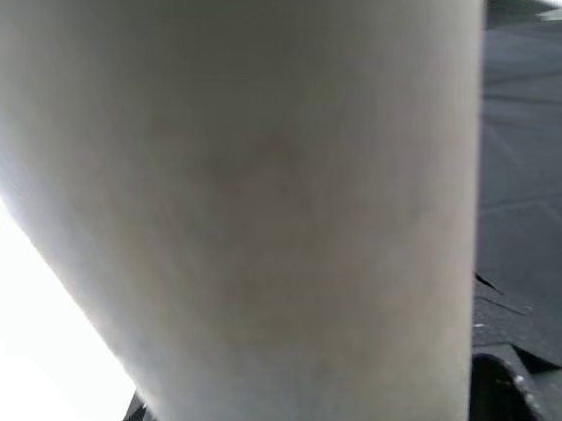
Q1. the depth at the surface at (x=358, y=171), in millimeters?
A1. 48 mm

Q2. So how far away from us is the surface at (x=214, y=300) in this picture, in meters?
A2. 0.052 m

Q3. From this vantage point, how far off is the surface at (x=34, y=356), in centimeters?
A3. 22.1 cm

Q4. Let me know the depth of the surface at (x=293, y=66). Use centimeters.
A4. 4.4 cm

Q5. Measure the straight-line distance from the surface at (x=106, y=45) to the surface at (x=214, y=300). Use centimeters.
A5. 3.2 cm

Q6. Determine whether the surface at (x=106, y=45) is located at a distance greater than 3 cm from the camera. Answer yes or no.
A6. yes

